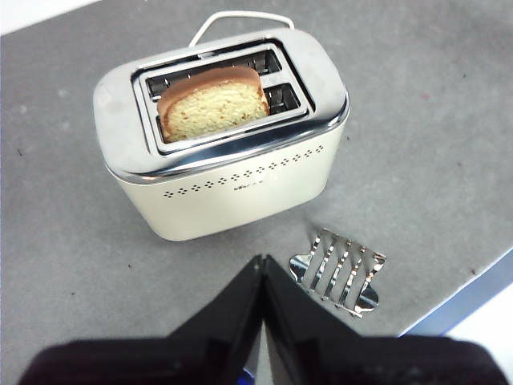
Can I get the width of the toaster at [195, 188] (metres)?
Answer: 0.241 metres
